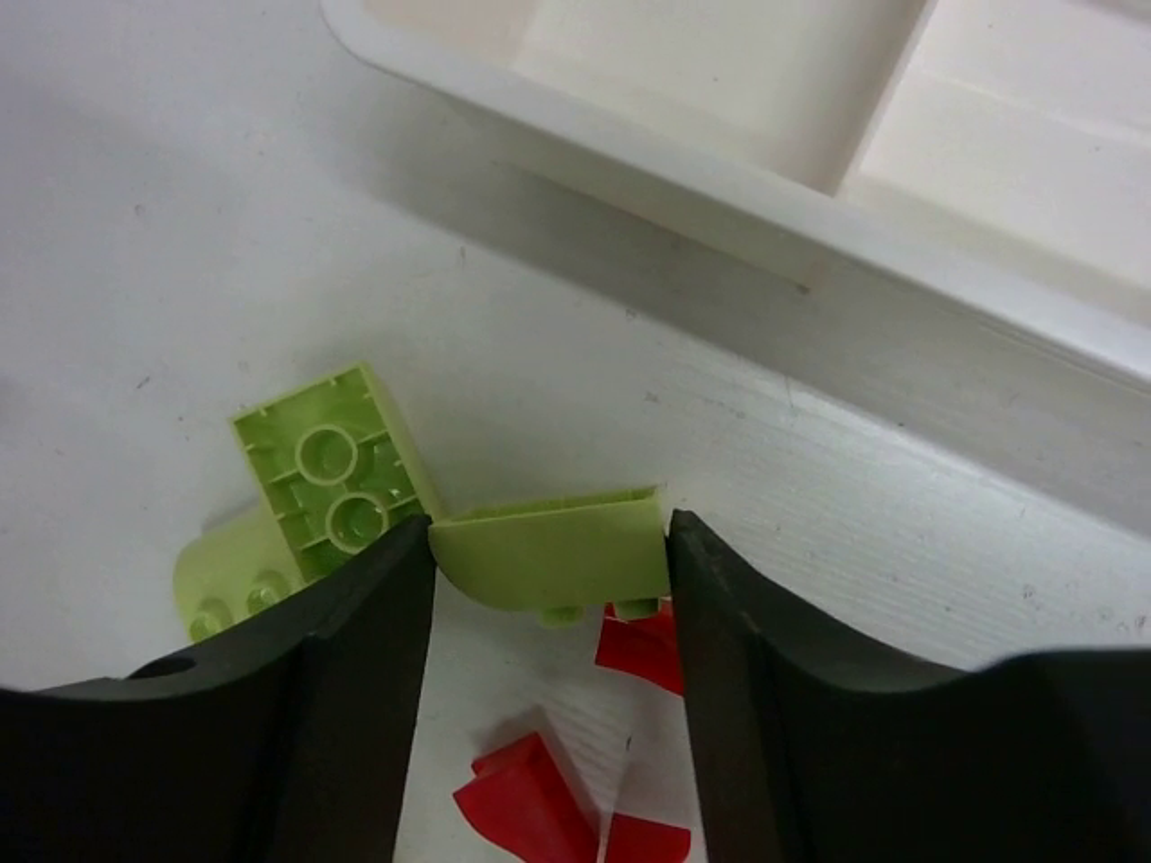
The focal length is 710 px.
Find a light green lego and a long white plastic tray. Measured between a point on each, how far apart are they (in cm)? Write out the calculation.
Light green lego: pixel (553, 558), depth: about 13.8 cm
Long white plastic tray: pixel (889, 135), depth: about 15.4 cm
Difference across the image: about 11.5 cm
Depth difference = 15.4 - 13.8 = 1.6 cm
Distance = sqrt(difference across the image^2 + depth difference^2) = sqrt(11.5^2 + 1.6^2) = 11.6 cm
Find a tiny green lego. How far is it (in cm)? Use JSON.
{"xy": [238, 570], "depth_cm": 16.2}
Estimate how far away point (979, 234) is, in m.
0.15
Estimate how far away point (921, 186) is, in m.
0.15
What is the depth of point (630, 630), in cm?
16.0
